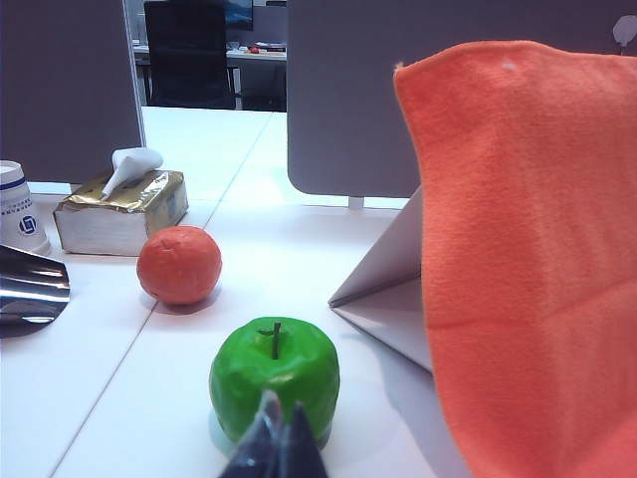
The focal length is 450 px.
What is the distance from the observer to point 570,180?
262mm

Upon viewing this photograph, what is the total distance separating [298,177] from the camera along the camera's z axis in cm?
63.7

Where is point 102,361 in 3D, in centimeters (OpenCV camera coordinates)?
(-17.4, 9.4, 35.1)

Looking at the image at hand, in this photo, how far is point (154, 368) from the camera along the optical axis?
1.136ft

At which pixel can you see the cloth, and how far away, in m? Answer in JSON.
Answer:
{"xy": [528, 260], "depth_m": 0.244}

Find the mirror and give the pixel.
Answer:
[383, 300]

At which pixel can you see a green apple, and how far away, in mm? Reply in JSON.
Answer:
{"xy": [276, 383], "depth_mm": 249}

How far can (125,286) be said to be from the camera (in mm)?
450

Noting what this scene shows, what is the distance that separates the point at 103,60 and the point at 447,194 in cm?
52.0

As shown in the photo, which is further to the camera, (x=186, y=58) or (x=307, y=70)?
(x=186, y=58)

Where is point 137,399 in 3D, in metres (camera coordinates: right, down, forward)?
(-0.132, 0.112, 0.318)

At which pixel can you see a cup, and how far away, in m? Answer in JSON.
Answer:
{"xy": [20, 208], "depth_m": 0.466}

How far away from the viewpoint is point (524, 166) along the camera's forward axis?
0.24 m

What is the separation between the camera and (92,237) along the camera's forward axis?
496 millimetres

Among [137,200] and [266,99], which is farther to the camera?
[266,99]

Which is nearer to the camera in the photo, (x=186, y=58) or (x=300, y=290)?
(x=300, y=290)

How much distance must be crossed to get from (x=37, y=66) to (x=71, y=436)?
49.8 centimetres

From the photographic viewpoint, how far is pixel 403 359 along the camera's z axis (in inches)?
14.41

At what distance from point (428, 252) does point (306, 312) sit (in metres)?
0.19

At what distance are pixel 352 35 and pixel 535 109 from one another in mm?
371

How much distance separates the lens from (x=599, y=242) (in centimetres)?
28.2
